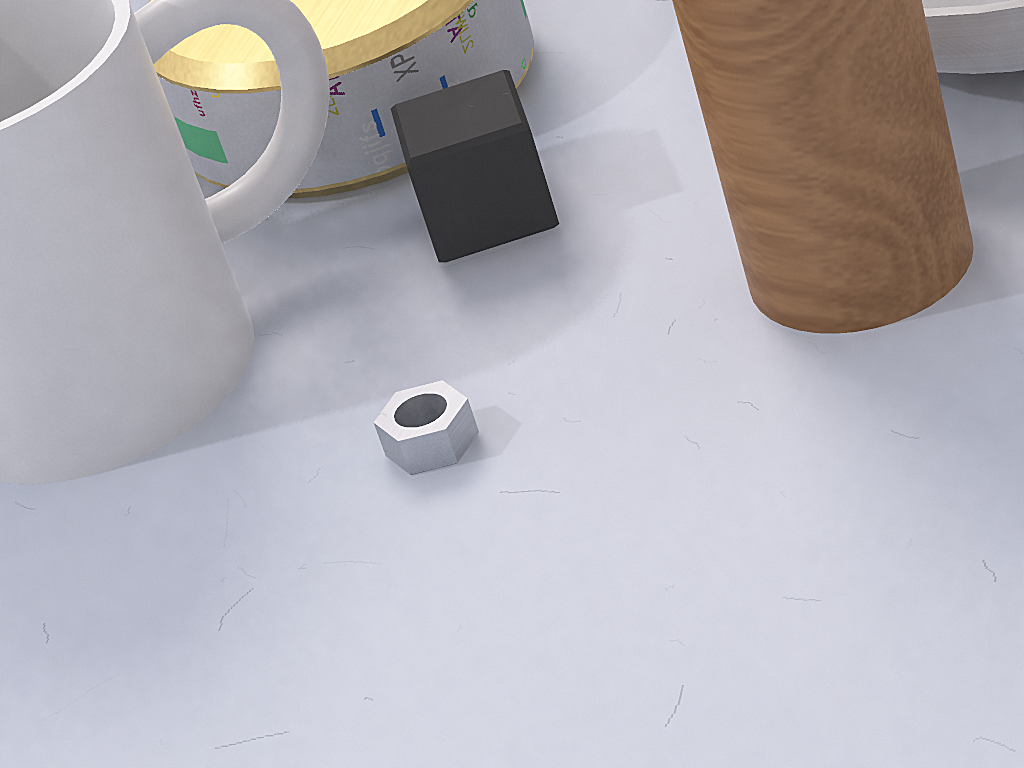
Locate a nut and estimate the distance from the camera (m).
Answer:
[426, 427], 0.570 m

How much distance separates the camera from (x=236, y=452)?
1.951 ft

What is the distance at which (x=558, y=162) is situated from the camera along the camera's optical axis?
2.134 feet

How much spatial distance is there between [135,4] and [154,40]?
168mm

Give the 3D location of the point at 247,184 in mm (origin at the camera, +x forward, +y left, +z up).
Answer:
(629, 55, 41)

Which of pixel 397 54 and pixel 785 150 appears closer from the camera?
pixel 785 150

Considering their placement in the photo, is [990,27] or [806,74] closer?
[806,74]

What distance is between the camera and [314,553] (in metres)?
0.562

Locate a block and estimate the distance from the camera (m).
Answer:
[474, 166], 0.617 m

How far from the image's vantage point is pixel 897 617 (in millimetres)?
505

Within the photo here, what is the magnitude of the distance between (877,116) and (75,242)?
152 millimetres

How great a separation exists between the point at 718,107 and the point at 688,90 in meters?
0.106

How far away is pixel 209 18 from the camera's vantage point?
606 mm

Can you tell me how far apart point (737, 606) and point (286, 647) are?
0.082 metres

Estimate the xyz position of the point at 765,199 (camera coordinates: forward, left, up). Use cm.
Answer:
(56.1, -4.7, 3.4)

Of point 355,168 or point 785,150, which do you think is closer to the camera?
point 785,150

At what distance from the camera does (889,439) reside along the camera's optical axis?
1.785 feet

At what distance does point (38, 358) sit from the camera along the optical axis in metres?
0.585

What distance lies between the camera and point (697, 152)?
25.15 inches
